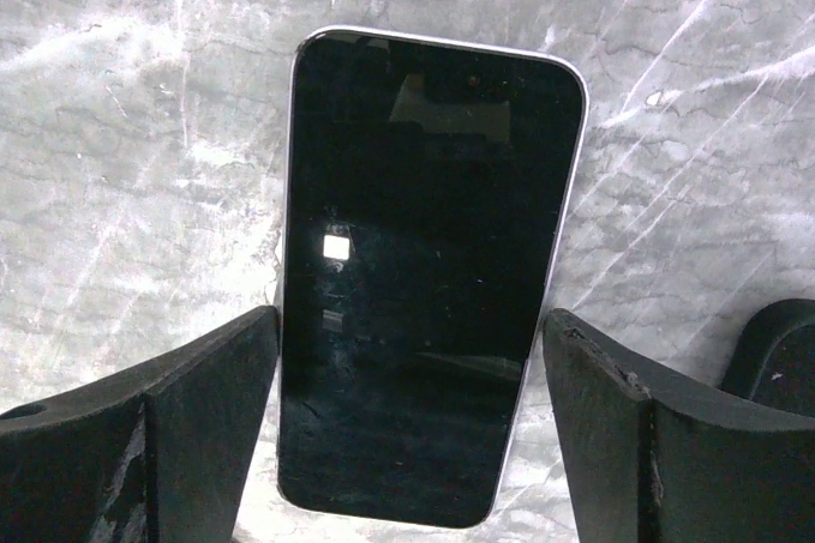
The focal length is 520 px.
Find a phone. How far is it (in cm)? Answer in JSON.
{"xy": [437, 122], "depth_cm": 12.5}
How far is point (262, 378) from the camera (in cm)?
13.5
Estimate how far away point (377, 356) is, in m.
0.148
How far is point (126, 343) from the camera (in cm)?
15.6
